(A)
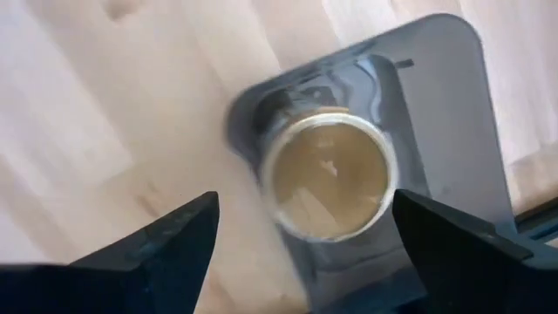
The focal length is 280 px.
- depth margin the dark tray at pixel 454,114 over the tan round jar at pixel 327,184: 11 cm.
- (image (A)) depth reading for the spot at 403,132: 24 cm.
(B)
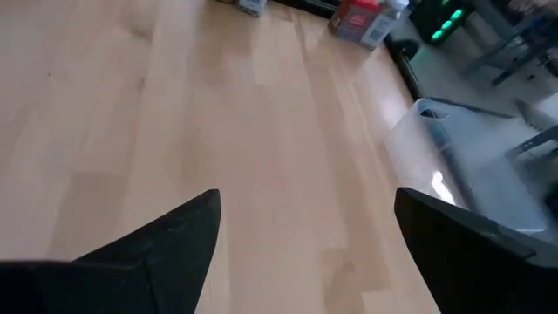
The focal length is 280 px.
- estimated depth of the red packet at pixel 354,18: 54 cm.
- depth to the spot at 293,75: 45 cm.
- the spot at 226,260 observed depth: 26 cm.
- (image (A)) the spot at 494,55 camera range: 22 cm.
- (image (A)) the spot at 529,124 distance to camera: 24 cm.
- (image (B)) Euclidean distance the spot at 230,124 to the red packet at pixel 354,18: 36 cm.
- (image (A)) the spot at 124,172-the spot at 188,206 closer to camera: The spot at 188,206.
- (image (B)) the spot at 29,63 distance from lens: 29 cm.
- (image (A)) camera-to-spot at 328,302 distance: 28 cm.
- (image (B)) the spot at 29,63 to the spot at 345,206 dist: 38 cm.
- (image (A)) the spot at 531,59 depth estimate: 22 cm.
